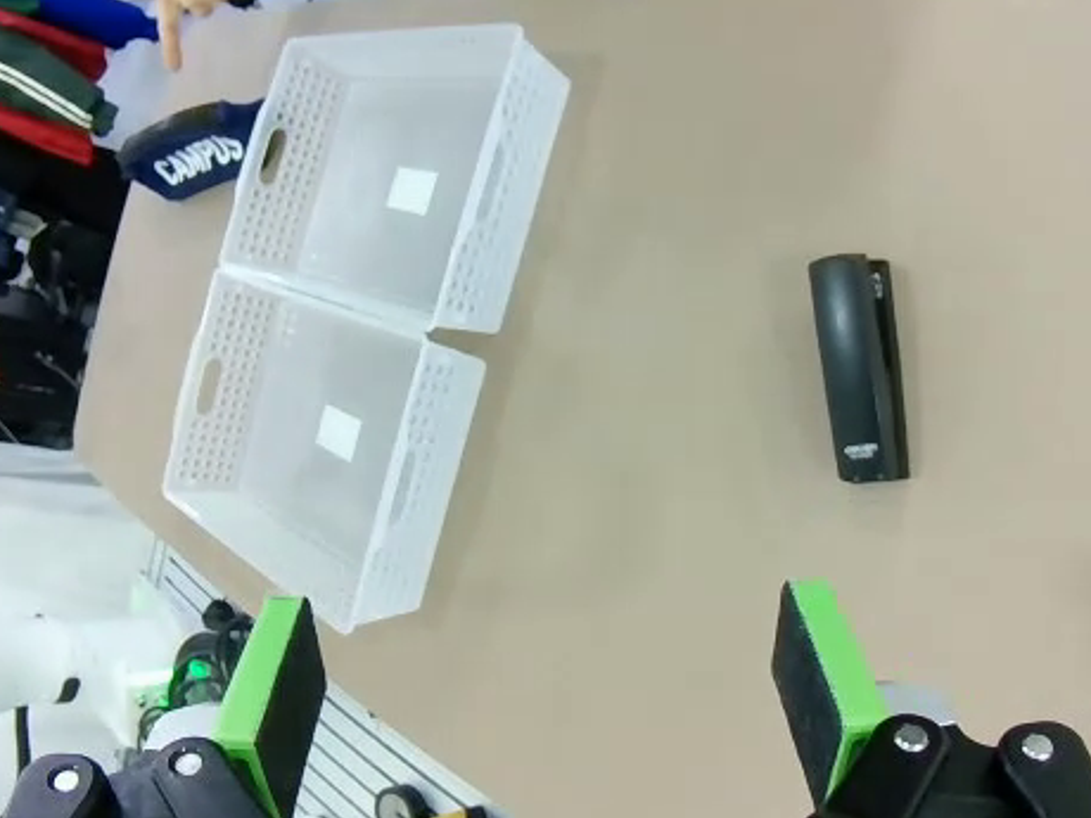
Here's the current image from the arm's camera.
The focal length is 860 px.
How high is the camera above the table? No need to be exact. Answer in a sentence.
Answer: The camera is 459 millimetres above the table.
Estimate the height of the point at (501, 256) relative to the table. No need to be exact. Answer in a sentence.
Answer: Relative to the table, the height of the point at (501, 256) is 22 millimetres.
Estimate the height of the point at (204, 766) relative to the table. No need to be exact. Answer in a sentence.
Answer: The point at (204, 766) is 404 millimetres above the table.
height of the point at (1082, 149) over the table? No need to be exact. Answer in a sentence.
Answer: Relative to the table, the height of the point at (1082, 149) is 0 millimetres.
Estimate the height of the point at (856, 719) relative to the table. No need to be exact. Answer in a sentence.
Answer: Measured up from the table, the point at (856, 719) is at 351 millimetres.
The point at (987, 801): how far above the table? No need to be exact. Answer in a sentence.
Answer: Relative to the table, the height of the point at (987, 801) is 354 millimetres.
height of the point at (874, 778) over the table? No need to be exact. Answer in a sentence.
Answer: Relative to the table, the height of the point at (874, 778) is 359 millimetres.
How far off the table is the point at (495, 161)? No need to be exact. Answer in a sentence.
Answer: Measured up from the table, the point at (495, 161) is at 63 millimetres.
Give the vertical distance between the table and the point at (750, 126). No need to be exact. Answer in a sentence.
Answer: Measured up from the table, the point at (750, 126) is at 0 millimetres.
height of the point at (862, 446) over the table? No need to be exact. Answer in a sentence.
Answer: Relative to the table, the height of the point at (862, 446) is 38 millimetres.
